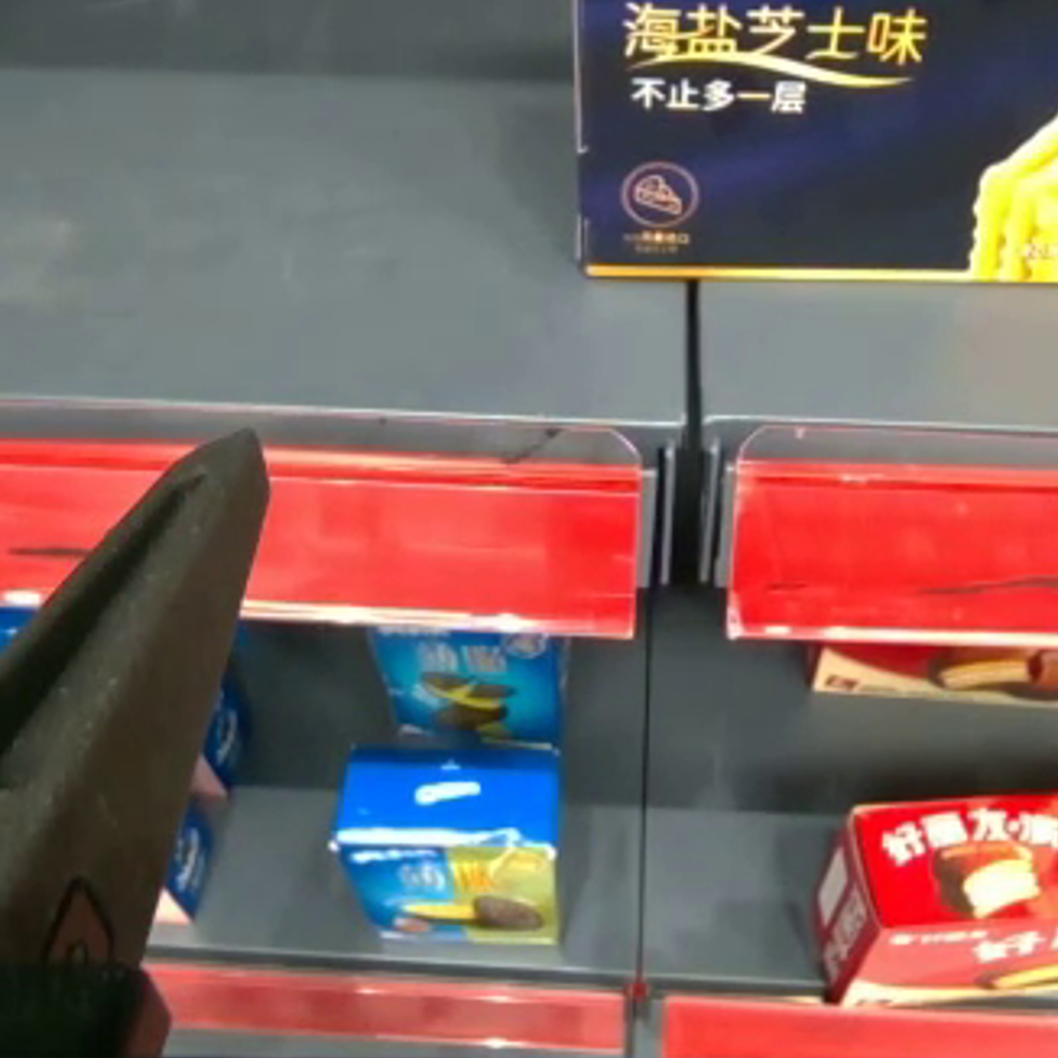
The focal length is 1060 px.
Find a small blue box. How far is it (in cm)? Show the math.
Position in the image: (449, 845)
Endpoints: (332, 843), (556, 843)
Apparent span = 556 − 332 = 224 px
True span ≈ 9.7 cm
Depth = focal length × true span / apparent span = 1060 × 9.7 / 224 = 45.9 cm
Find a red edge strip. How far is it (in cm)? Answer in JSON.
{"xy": [352, 537], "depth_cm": 24.0}
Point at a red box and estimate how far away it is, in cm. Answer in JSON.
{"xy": [1033, 894], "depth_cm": 46.3}
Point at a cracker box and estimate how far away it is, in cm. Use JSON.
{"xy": [1001, 98], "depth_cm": 22.1}
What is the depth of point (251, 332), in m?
0.249
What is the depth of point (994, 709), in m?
0.627
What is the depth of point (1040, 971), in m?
0.499
